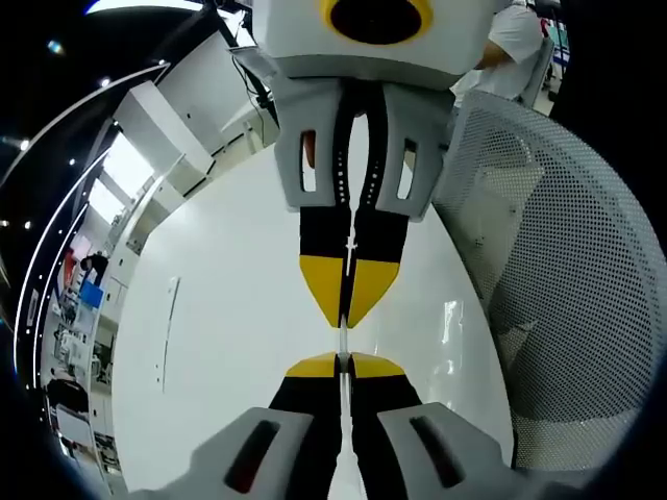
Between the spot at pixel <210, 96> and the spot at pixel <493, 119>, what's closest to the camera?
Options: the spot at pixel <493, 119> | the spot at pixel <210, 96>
the spot at pixel <493, 119>
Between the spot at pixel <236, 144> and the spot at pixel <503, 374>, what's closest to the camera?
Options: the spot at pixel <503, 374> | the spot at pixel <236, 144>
the spot at pixel <503, 374>
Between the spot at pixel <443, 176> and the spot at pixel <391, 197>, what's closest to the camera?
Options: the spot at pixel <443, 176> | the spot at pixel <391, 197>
the spot at pixel <391, 197>
